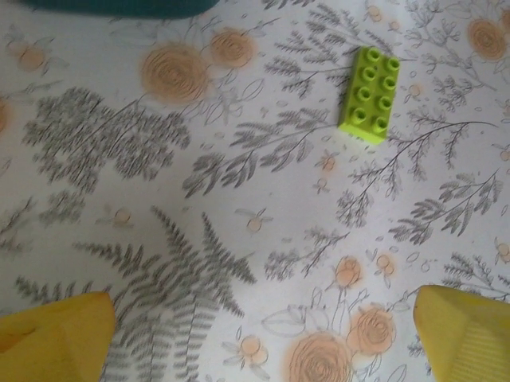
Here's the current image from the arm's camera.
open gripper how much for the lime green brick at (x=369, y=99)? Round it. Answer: I'd estimate 0.03 metres.
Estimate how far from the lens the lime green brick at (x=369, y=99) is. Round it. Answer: Its depth is about 0.20 metres.
